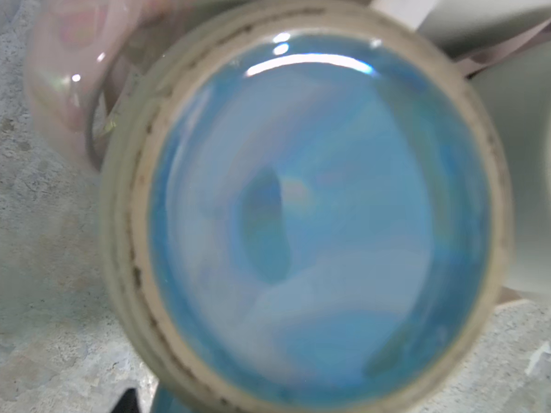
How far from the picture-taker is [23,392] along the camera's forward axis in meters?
0.137

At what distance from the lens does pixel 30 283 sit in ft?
0.461

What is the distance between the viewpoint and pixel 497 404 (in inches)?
8.44

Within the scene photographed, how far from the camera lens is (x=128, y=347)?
154mm

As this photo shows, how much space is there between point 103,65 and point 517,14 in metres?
0.128

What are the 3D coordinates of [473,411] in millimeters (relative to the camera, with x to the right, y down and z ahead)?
(114, 114, 210)

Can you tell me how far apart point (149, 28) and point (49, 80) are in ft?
0.089

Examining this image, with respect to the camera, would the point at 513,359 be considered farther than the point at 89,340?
Yes

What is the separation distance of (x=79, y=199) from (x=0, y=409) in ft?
0.374

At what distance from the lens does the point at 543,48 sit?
0.110 meters

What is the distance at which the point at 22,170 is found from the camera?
0.465 ft

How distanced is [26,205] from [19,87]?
0.059 m

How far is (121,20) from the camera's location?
0.224 feet

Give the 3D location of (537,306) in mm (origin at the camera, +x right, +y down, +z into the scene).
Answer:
(152, 57, 224)

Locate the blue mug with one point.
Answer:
(315, 222)

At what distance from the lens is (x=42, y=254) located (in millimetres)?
143

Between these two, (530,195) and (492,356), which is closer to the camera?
(530,195)

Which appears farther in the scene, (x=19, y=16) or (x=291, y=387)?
(x=19, y=16)
